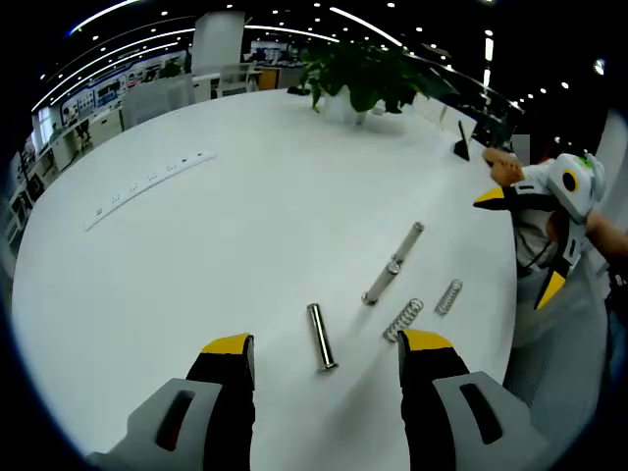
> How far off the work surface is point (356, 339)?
Roughly 0.000 m
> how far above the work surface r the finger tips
Roughly 0.058 m
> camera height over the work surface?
Roughly 0.181 m
